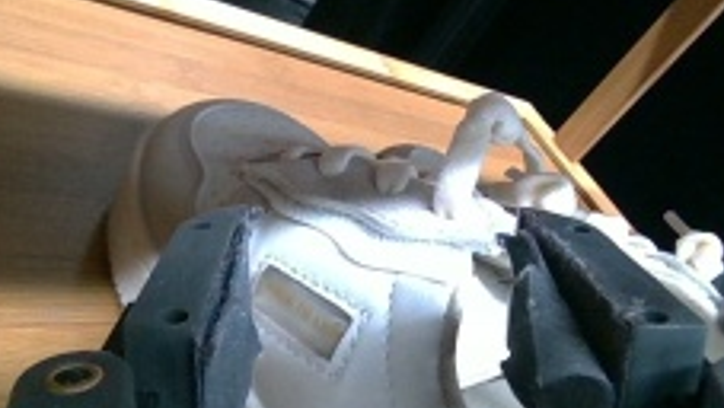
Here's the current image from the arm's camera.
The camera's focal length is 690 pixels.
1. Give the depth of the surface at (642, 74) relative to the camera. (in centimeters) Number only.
36.9
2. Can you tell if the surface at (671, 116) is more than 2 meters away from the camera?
No
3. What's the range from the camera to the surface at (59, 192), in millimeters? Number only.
173
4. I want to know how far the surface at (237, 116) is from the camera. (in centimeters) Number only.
19.3
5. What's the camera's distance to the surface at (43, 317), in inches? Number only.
5.7
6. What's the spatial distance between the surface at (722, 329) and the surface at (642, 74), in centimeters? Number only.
22.6
